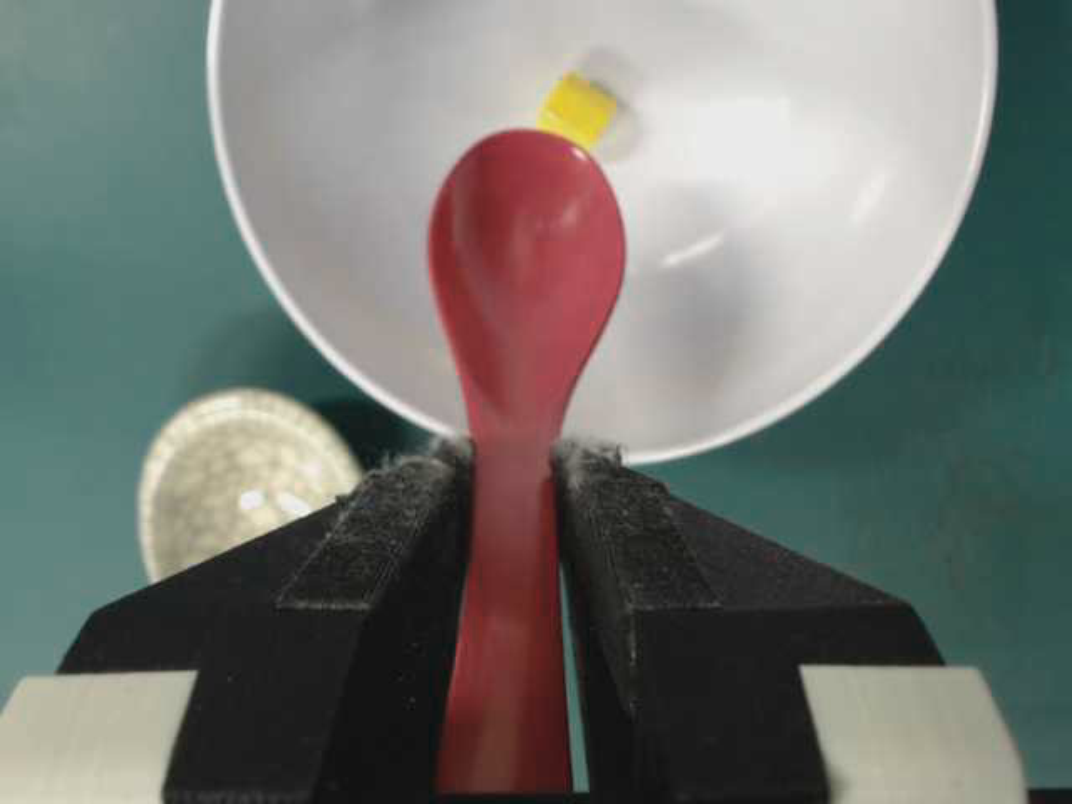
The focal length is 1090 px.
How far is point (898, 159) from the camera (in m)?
0.222
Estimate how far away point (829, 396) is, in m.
0.290
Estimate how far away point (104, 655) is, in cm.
7.8
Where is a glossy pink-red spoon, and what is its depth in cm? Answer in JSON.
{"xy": [523, 302], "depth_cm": 17.2}
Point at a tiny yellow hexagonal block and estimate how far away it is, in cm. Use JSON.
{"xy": [578, 109], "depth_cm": 25.3}
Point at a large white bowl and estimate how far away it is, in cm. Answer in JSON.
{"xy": [804, 252], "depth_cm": 24.0}
